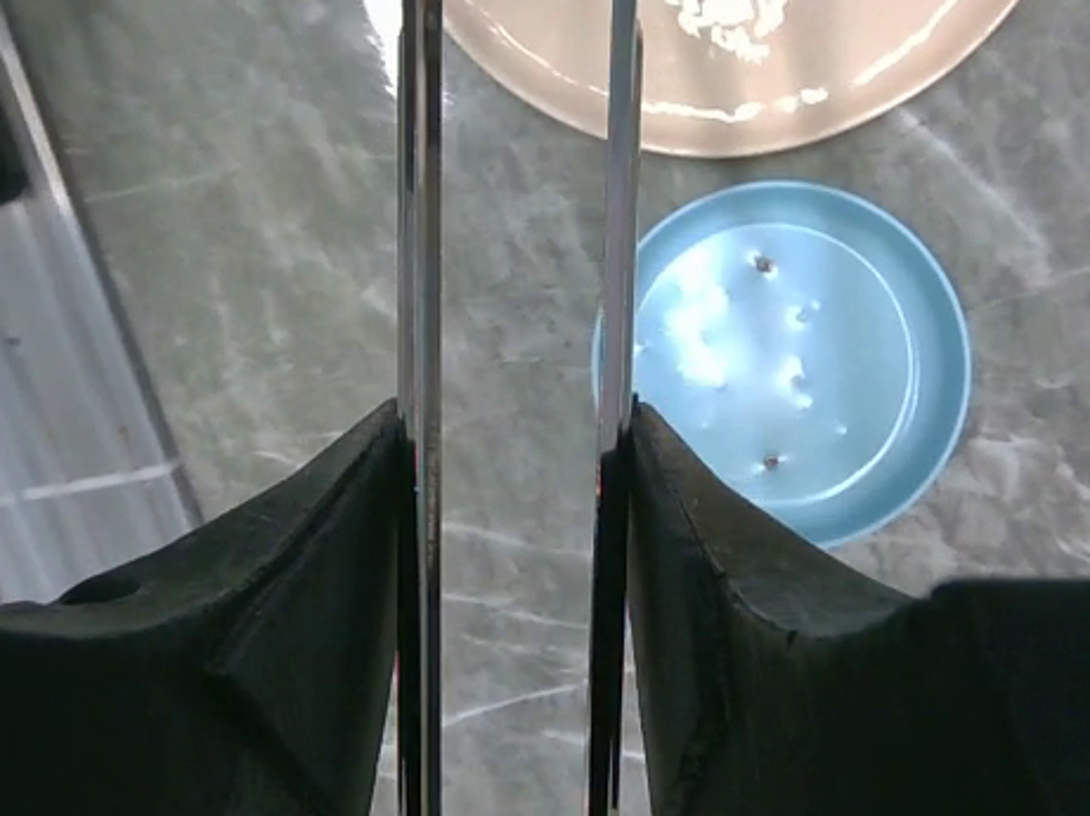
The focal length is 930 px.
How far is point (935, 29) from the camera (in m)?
0.27
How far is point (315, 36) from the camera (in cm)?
30.7
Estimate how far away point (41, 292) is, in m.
0.34
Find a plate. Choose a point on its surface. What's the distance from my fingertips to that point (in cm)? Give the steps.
Where the fingertips would meet: pixel (515, 420), depth ≈ 14.9 cm
Plate: pixel (802, 351), depth ≈ 30.1 cm
Forward = object depth - fingertip depth = 30.1 - 14.9 = 15.2 cm
Right of the fingertips ≈ 8.7 cm
Down from the fingertips ≈ -0.3 cm
Total distance = sqrt(forward^2 + right^2 + down^2) = sqrt(15.2^2 + 8.7^2 + (-0.3)^2) = 17.5 cm
